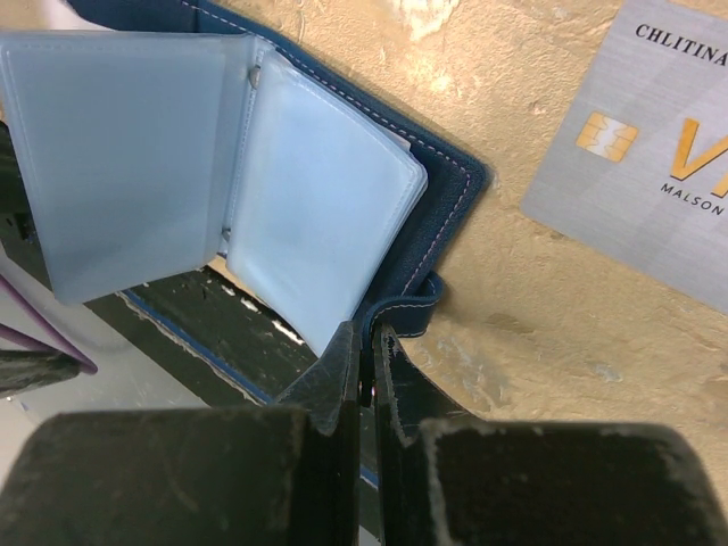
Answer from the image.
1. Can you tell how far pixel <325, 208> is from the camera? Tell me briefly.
It's about 5.6 inches away.
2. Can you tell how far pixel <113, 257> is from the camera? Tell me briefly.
It's about 6.1 inches away.
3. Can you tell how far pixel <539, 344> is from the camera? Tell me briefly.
It's about 5.6 inches away.
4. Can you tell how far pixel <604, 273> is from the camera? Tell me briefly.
It's about 4.7 inches away.
